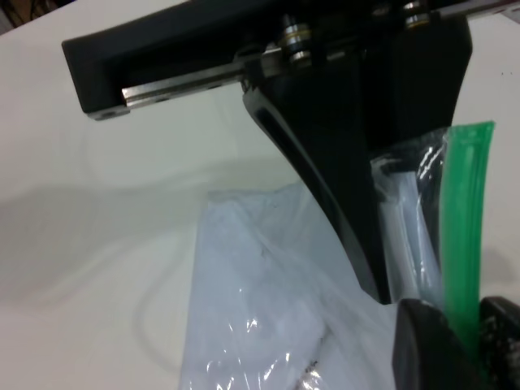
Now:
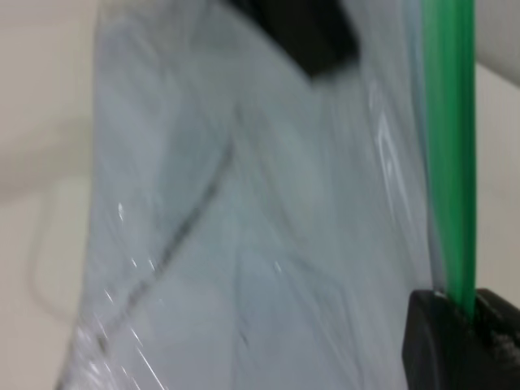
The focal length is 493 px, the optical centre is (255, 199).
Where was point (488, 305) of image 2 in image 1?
on the gripper
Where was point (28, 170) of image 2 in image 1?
[175, 184]
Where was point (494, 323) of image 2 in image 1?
on the gripper
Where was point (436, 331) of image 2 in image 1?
on the gripper
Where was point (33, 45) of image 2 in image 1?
hidden
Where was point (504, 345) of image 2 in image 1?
on the gripper
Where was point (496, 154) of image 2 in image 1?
out of view
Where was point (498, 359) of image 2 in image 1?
on the gripper
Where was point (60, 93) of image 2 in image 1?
[207, 117]
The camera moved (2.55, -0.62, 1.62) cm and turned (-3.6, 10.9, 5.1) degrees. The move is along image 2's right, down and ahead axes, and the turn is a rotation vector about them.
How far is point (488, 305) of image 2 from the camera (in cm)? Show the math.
In image 1: it moves with the camera, so can't triangulate
Depth by eye ~ 11.8 cm
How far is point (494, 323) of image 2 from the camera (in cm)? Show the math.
In image 1: it moves with the camera, so can't triangulate
Depth by eye ~ 11.3 cm
